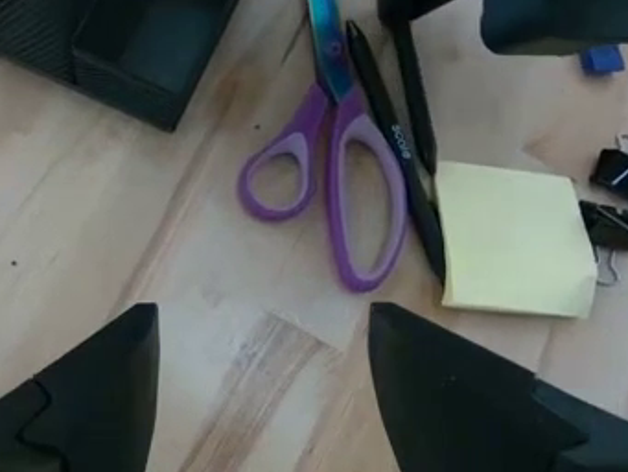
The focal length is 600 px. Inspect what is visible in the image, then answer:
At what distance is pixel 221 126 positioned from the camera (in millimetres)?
288

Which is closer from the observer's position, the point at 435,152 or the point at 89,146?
the point at 89,146

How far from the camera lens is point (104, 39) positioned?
271 millimetres

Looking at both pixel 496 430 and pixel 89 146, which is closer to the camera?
pixel 496 430

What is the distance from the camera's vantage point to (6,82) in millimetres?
260

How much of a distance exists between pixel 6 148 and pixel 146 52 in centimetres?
8.2

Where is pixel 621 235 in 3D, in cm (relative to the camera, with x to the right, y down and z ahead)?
(15.2, -0.1, 33.0)

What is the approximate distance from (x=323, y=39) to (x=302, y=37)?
1.2 centimetres

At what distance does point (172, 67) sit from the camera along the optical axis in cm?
28.4

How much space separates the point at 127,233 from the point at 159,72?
81 millimetres

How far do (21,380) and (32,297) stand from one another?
0.114 feet

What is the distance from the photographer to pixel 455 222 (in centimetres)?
30.8

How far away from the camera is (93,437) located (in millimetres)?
64

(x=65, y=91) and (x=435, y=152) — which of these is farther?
(x=435, y=152)

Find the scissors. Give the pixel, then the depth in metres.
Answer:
[341,165], 0.295 metres

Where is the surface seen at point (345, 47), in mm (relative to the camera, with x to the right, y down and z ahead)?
(15, -99, 318)

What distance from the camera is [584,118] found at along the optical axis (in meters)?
0.355

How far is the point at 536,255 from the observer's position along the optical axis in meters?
0.315
